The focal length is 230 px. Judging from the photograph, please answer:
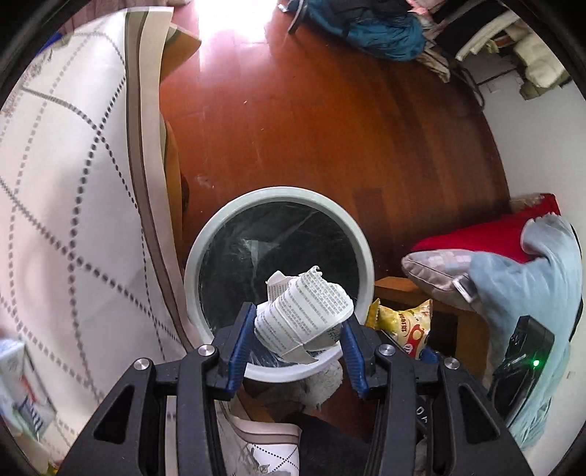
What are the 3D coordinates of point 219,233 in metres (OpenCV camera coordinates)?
(-0.091, -0.019, 0.262)

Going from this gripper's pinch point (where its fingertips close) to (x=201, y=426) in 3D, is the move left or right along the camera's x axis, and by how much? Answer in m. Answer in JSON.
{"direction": "left", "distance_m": 0.024}

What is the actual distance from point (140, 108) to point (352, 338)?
179 millimetres

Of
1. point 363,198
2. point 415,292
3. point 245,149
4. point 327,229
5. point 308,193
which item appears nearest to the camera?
point 308,193

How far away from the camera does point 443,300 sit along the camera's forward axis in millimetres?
346

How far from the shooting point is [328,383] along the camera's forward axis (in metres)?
0.505

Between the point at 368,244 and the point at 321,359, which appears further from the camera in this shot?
the point at 368,244

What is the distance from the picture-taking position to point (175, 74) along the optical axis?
1.447 ft

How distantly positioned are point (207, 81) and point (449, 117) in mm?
1188

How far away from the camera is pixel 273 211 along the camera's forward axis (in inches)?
12.06

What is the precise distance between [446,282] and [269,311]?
355 millimetres

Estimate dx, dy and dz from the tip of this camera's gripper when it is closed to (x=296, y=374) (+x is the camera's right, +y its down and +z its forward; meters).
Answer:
(0.002, 0.132, 0.135)

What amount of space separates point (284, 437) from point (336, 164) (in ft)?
2.131

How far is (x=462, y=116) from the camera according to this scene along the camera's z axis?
92.3 centimetres

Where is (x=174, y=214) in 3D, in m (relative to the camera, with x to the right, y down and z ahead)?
(-0.142, -0.040, 0.235)

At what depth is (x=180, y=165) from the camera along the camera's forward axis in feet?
1.527

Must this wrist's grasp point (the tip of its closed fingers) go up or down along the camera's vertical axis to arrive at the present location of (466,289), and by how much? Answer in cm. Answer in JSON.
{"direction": "down", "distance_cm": 3.2}

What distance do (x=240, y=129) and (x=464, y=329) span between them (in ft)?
2.272

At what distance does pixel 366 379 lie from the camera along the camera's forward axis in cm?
6.7

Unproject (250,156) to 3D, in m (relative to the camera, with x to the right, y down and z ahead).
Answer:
(-0.112, -0.229, 0.522)

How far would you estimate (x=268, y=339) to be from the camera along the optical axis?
0.383 ft

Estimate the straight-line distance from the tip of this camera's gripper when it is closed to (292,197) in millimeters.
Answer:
165

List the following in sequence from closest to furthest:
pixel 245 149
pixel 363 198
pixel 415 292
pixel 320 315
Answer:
pixel 320 315
pixel 415 292
pixel 245 149
pixel 363 198

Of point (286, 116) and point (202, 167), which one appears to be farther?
point (286, 116)

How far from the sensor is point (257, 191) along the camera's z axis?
251mm

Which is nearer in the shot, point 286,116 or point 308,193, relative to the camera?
point 308,193
